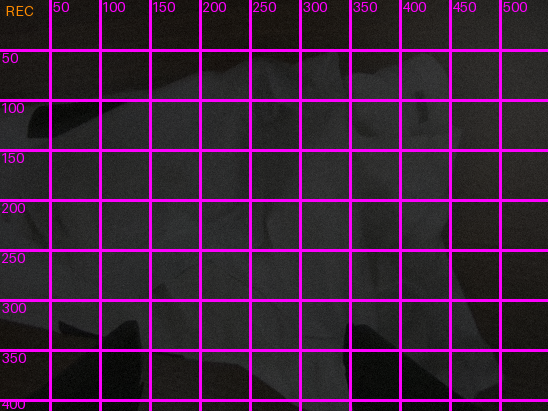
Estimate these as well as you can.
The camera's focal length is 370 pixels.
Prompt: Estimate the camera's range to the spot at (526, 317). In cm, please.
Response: 17.2

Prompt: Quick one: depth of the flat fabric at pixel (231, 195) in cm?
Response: 15.9

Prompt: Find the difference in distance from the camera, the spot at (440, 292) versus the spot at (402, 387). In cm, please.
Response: 10.3

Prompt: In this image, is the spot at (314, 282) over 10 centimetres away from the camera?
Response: yes

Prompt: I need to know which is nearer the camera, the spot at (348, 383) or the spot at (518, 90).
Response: spot at (348, 383)

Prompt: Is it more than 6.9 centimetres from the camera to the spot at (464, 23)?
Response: yes

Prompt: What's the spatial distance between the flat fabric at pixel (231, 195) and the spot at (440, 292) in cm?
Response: 10.2

